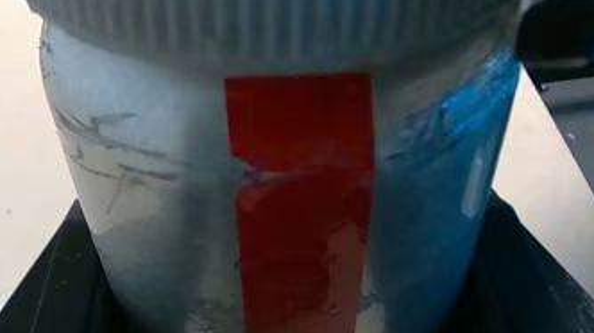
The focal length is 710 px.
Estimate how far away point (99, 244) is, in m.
0.086
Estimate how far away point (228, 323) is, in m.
0.080
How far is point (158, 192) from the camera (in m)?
0.070
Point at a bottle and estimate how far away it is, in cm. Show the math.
Position in the image: (263, 237)
Edge pixels: (42, 64), (502, 135)
Apparent size = sqrt((502 - 42)**2 + (135 - 64)**2) = 465 px
Real size ~ 4.8 cm
Distance from the camera = focal length * real size / apparent size = 710 * 4.8 / 465 = 7.3 cm
